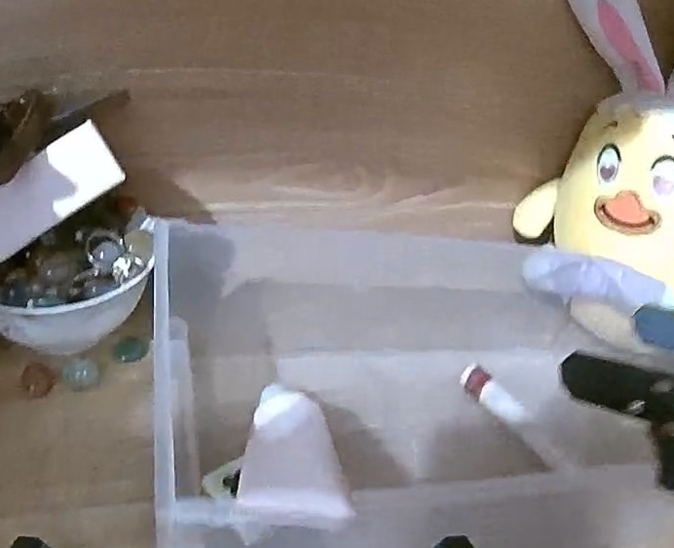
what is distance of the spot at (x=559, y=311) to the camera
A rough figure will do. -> ~15 inches
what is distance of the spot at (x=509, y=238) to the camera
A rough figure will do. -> ~19 inches
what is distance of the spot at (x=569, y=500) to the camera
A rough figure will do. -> ~8 inches
